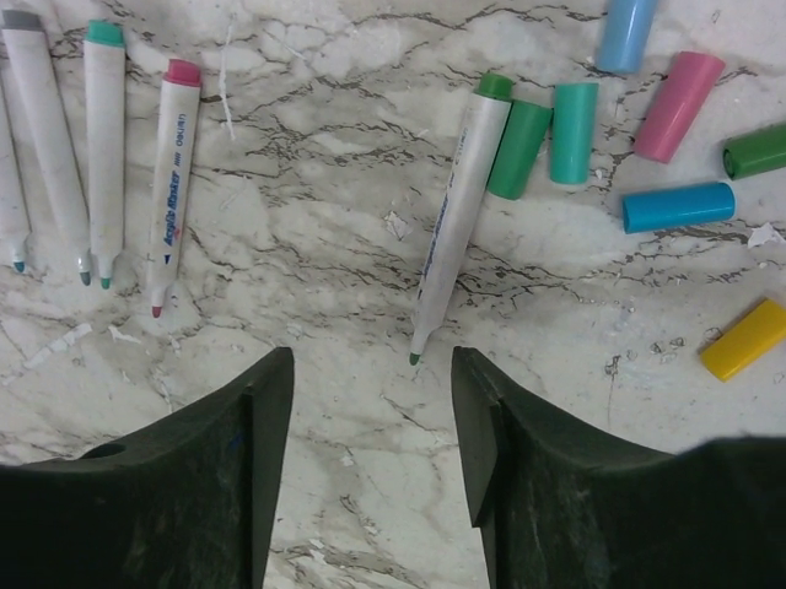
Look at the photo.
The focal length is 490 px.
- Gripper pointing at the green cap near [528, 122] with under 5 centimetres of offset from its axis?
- Nope
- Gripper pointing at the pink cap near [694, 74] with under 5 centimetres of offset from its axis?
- Nope
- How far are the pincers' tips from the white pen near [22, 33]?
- 18.1 centimetres in a straight line.
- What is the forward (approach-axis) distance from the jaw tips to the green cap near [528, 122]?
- Estimated 5.8 centimetres.
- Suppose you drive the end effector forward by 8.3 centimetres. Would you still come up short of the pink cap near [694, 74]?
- Nope
